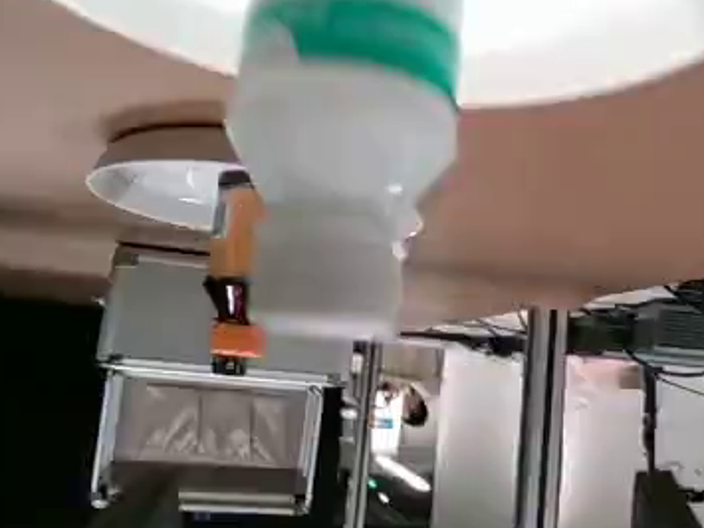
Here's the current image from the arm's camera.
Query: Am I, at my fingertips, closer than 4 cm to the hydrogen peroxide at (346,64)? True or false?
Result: False
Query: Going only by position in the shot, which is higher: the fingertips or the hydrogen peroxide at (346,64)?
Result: The hydrogen peroxide at (346,64)
